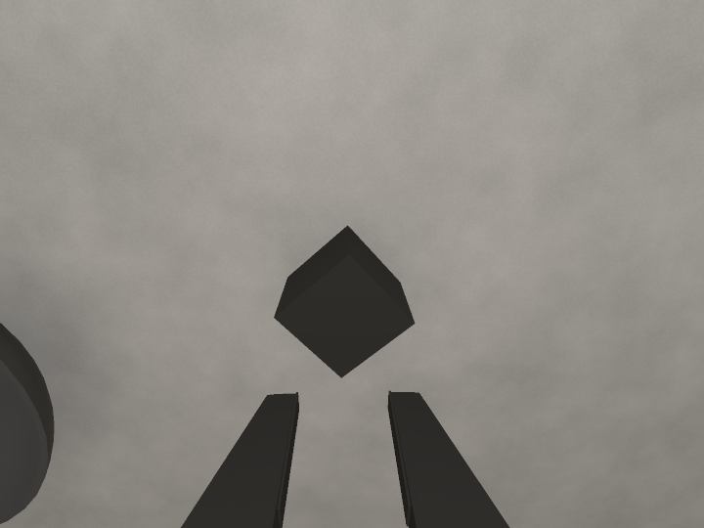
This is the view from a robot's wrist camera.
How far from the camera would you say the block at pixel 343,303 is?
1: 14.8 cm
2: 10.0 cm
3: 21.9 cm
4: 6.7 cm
1
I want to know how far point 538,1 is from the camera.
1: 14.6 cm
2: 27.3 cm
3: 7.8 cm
1
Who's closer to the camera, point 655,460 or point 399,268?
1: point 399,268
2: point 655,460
1
